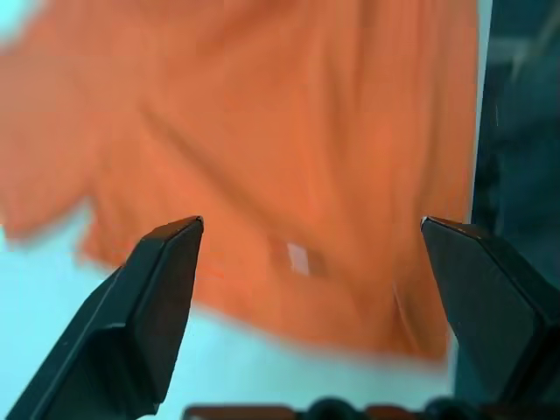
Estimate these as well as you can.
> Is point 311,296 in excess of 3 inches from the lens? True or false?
true
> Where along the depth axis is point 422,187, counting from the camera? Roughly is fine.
roughly 8 inches
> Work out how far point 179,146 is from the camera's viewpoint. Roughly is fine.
roughly 11 inches
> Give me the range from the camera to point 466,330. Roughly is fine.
roughly 3 inches
